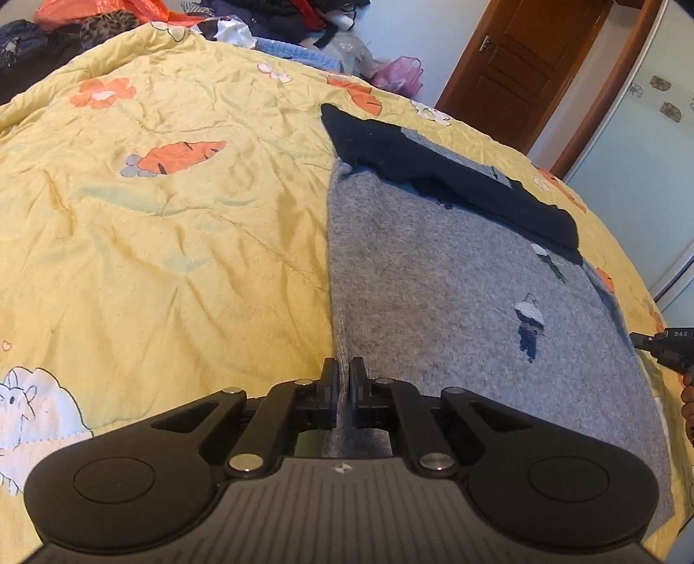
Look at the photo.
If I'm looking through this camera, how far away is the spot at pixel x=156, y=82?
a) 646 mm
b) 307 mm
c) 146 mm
b
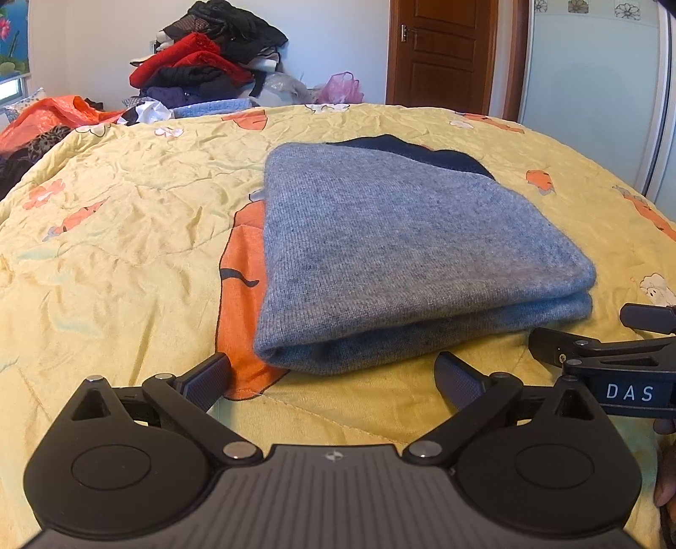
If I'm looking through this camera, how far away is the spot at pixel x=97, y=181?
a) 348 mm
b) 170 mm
a
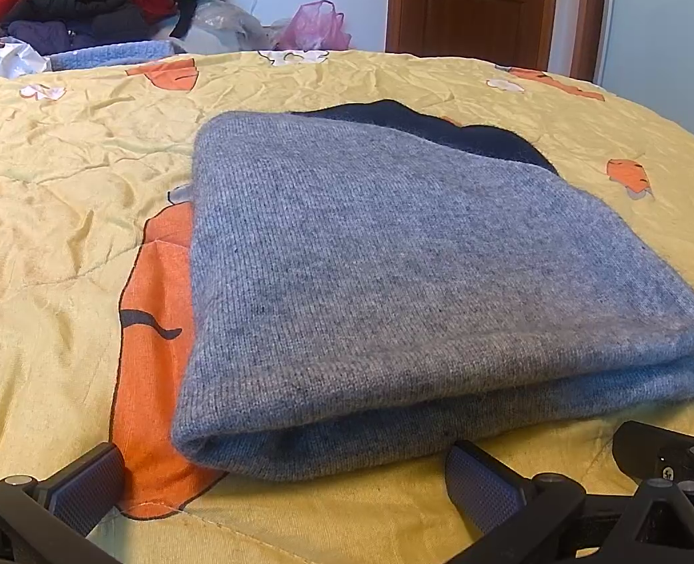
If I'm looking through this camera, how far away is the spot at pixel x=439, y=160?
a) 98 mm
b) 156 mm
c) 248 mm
c
